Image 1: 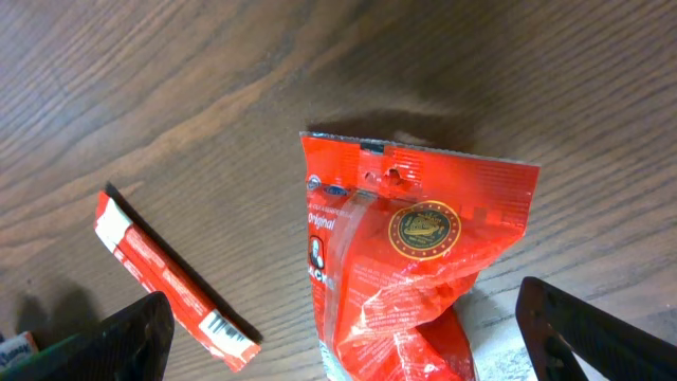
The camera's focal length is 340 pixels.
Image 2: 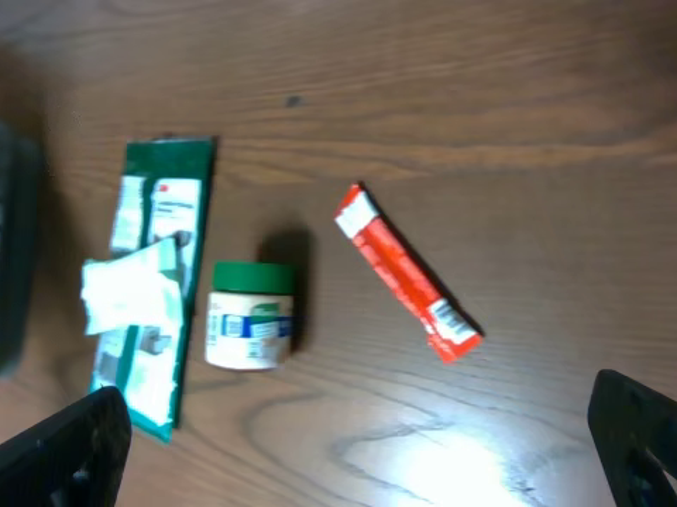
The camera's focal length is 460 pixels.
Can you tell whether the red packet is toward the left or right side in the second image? right
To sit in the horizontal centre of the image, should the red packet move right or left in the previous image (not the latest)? right
